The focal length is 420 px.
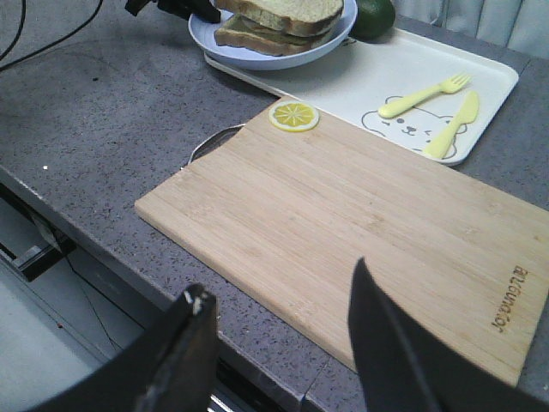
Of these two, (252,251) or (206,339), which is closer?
(206,339)

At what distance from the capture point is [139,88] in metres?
0.546

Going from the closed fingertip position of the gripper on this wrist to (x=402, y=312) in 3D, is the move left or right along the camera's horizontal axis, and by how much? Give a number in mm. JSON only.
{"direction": "right", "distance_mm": 25}

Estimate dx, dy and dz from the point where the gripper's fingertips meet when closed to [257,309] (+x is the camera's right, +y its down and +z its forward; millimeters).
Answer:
(-14, 58, 218)

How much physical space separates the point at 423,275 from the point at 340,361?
0.324 ft

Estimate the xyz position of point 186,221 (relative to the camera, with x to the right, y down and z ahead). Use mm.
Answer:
(-76, 22, 376)

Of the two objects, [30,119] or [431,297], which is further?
[30,119]

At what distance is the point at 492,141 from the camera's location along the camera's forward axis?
1.641 feet

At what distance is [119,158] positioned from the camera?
453mm

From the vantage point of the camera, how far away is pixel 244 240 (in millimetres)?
362

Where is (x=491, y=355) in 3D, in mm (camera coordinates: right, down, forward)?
(154, 112, 299)

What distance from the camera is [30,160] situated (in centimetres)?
44.6

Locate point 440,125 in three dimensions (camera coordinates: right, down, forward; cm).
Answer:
(20.3, -8.4, 51.1)

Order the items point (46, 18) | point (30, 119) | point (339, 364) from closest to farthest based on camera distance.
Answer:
point (339, 364)
point (30, 119)
point (46, 18)

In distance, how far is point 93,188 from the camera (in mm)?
421

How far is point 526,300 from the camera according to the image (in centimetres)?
33.1

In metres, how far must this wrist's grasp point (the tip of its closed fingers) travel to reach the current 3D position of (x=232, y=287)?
0.238

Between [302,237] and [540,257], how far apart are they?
0.663 feet

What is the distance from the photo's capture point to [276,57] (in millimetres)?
556

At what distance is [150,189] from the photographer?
423mm

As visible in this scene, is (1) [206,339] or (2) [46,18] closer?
(1) [206,339]

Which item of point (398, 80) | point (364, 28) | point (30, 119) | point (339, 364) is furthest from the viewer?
point (364, 28)

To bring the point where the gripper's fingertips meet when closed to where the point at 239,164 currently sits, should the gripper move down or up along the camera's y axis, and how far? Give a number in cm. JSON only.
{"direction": "up", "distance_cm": 6.4}

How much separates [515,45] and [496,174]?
0.327m

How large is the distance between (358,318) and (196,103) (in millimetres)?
471

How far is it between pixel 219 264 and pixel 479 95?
0.423 metres

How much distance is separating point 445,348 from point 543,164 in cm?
48.5
